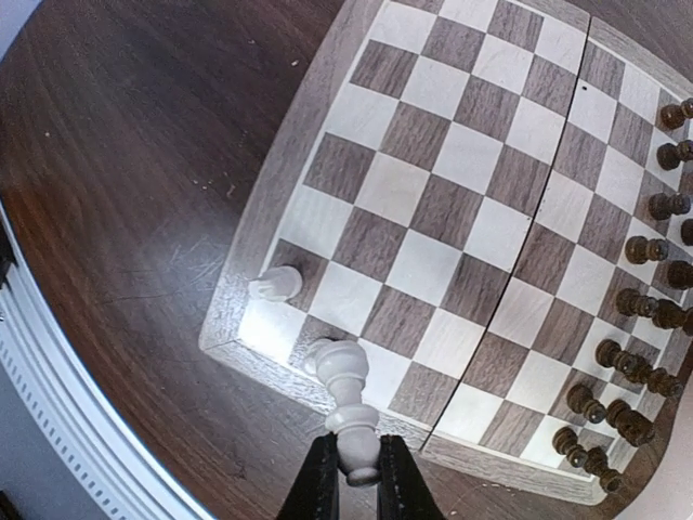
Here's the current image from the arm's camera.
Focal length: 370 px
Query: Say the depth of the point at (285, 250). No need to be exact. Reply in plain English.
Result: The distance between the lens and the point at (285, 250) is 19 centimeters.
Query: Find the depth of the point at (246, 40). No need to be exact. Reply in plain English.
Result: Relative to the camera, the point at (246, 40) sits at a depth of 22 centimeters.
Query: What distance is the point at (224, 321) from the camera at? No need to be exact. Reply in plain English.
Result: The z-distance from the camera to the point at (224, 321) is 20 centimeters.
Query: Give me the depth of the point at (549, 109). No need to be exact. Reply in plain English.
Result: The distance from the camera to the point at (549, 109) is 17 centimeters.
Query: Can you tell how far the point at (314, 29) is from the camera? No need to be exact. Reply in plain English.
Result: The point at (314, 29) is at a depth of 21 centimeters.
